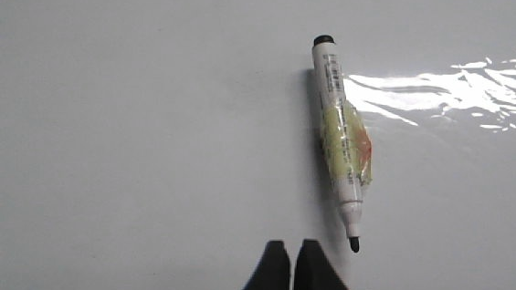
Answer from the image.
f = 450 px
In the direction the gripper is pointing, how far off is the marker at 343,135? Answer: 5.6 inches
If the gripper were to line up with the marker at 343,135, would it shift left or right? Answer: right
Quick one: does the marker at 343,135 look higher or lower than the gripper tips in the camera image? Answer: higher
